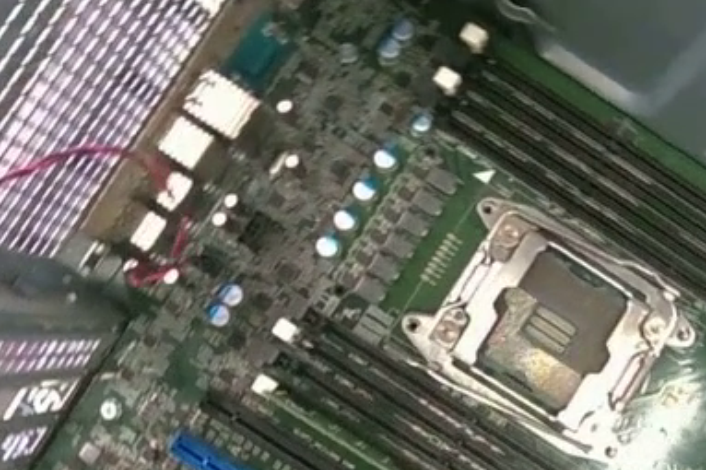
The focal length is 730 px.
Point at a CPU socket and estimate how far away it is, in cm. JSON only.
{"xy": [553, 327], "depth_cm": 29.5}
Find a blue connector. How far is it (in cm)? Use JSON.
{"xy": [196, 454], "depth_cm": 28.1}
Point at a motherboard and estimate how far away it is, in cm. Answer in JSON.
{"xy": [470, 325], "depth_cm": 28.9}
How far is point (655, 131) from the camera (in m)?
0.298
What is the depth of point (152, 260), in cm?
28.7
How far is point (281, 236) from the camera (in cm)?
29.3
